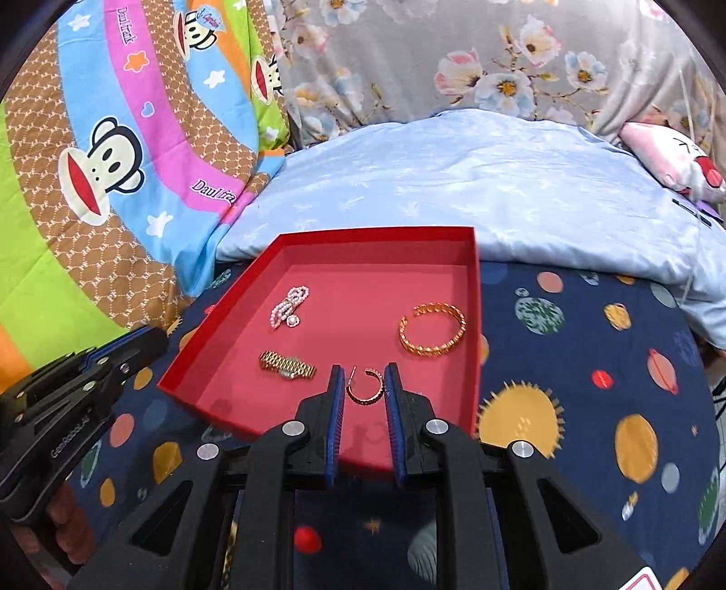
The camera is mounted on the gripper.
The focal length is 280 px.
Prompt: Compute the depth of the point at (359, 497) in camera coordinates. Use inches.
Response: 5.8 in.

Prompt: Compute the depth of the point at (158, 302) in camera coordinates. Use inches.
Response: 13.4 in.

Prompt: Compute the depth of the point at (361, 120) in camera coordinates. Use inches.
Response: 36.5 in.

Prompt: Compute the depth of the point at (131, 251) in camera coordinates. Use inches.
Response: 13.4 in.

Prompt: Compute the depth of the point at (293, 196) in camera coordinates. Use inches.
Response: 19.0 in.

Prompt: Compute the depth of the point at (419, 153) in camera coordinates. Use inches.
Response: 23.8 in.

